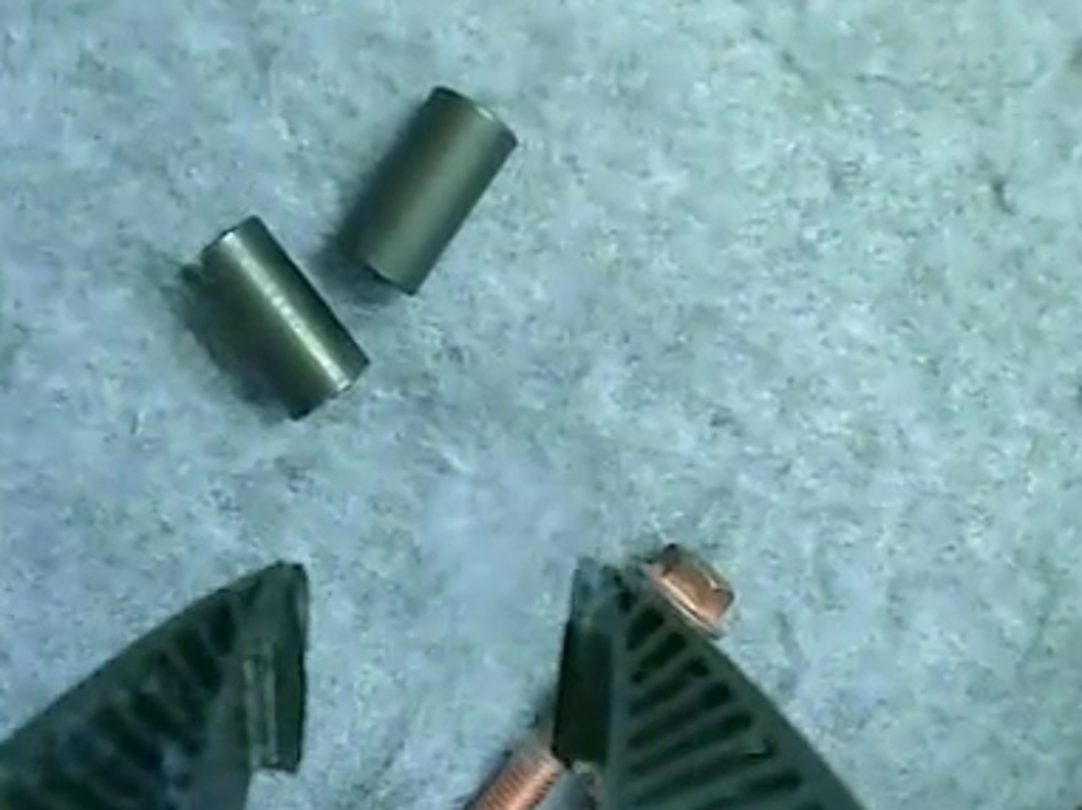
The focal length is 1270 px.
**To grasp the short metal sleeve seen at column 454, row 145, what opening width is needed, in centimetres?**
1.7 centimetres

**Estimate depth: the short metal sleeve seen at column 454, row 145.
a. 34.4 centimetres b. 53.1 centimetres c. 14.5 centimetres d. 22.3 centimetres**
d

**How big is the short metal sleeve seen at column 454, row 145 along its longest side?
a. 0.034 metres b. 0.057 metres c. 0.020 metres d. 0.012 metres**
a

